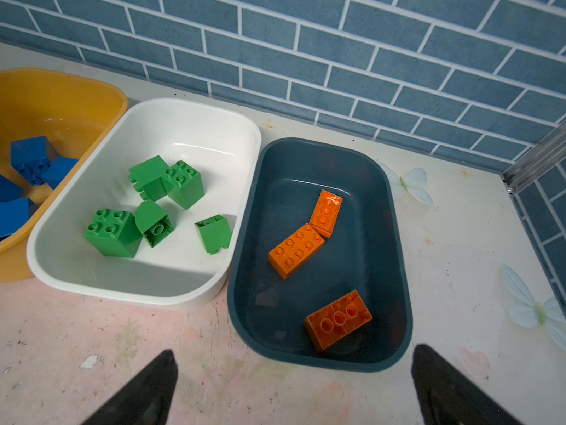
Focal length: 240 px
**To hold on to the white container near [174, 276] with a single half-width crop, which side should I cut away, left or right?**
right

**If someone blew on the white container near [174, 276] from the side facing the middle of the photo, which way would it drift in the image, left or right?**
left

